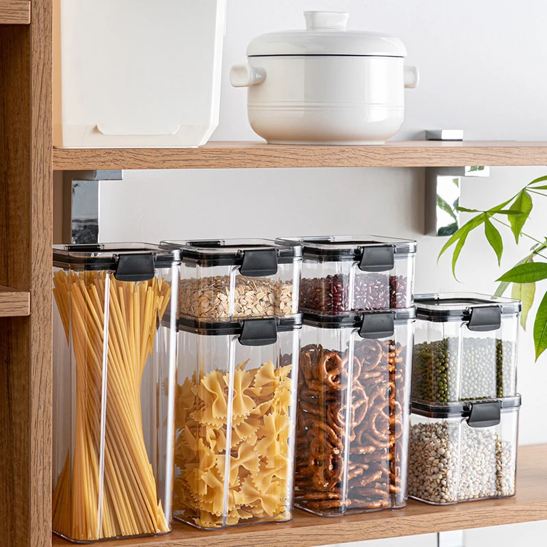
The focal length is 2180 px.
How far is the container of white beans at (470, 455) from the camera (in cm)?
223.5
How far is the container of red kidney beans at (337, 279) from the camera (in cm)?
216.2
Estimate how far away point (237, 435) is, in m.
2.121
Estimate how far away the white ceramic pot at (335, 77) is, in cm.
213.2
